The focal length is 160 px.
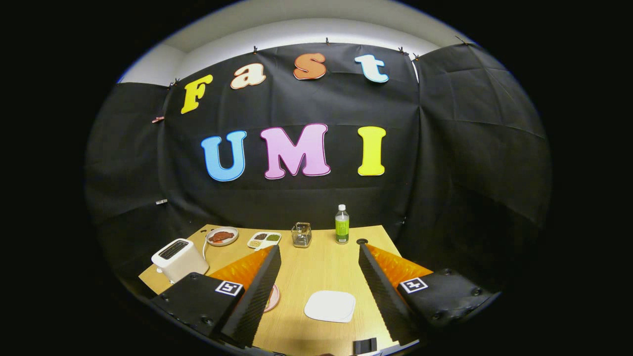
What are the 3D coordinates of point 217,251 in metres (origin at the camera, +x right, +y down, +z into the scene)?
(-0.524, 0.386, 0.628)

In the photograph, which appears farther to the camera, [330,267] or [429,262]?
[429,262]

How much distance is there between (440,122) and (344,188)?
0.76 m

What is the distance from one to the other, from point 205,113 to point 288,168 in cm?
73.3

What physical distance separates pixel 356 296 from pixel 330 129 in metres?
0.86

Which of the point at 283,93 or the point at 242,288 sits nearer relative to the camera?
the point at 242,288

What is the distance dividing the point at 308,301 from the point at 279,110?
0.99 metres

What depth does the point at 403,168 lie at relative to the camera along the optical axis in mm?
893

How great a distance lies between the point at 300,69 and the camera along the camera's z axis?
2.383ft

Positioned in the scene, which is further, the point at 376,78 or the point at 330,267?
the point at 376,78

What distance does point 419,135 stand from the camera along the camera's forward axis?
84.0cm

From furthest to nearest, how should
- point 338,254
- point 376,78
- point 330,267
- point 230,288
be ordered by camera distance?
point 376,78, point 338,254, point 330,267, point 230,288

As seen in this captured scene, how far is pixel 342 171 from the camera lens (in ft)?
2.89

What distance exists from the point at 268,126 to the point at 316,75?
0.45 metres

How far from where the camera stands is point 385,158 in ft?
2.87

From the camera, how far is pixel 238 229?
0.89 meters

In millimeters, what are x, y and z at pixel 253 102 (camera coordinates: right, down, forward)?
(-394, -549, 767)

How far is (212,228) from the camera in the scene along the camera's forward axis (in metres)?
0.88

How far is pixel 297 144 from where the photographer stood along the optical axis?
32.85 inches

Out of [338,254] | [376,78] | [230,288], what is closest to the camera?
[230,288]

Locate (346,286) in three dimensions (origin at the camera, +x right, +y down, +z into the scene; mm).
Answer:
(83, 387, 435)

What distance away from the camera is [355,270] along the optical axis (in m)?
0.51

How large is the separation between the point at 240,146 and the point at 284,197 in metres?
0.43
